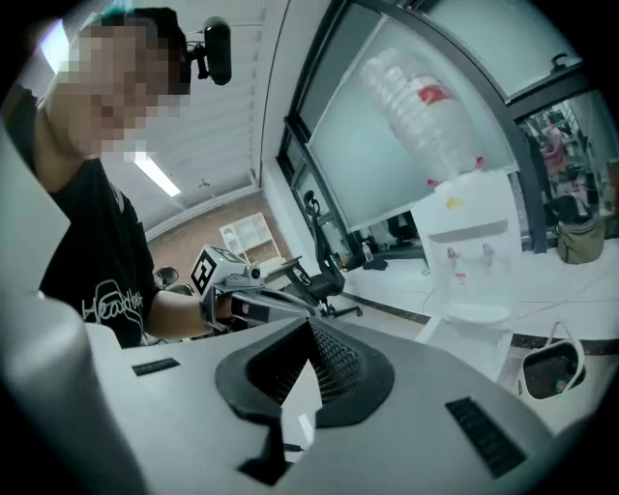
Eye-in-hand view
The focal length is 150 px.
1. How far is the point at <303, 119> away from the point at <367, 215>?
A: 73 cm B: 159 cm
B
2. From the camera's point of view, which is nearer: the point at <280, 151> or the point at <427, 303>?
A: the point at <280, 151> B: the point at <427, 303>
B
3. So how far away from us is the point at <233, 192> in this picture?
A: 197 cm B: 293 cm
B
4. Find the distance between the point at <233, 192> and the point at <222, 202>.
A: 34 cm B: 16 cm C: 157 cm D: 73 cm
A
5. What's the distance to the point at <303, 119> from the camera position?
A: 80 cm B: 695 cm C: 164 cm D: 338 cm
C
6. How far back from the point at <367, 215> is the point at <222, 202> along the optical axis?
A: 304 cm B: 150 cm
B
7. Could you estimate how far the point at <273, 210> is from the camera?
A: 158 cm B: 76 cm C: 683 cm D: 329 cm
D
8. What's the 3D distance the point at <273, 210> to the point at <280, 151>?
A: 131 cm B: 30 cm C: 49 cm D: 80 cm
A
